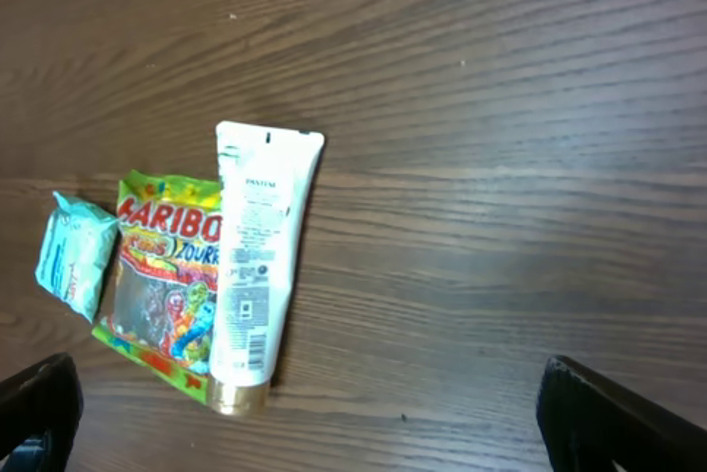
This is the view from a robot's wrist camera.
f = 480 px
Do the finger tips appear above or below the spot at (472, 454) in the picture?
In the picture, the finger tips are above the spot at (472, 454).
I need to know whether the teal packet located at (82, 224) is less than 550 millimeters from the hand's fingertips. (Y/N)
Y
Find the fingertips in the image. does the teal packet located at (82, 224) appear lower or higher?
In the image, the teal packet located at (82, 224) appears higher than the fingertips.
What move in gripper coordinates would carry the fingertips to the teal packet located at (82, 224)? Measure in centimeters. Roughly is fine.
The gripper should go 21 centimeters left, 13 centimeters down and 32 centimeters forward.
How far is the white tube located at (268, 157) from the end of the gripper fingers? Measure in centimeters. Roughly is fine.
I'd put it at 26 centimeters.
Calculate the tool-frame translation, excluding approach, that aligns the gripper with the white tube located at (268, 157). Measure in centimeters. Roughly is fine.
To line the gripper up with the white tube located at (268, 157) in its own frame, it should move 3 centimeters left and 4 centimeters down.
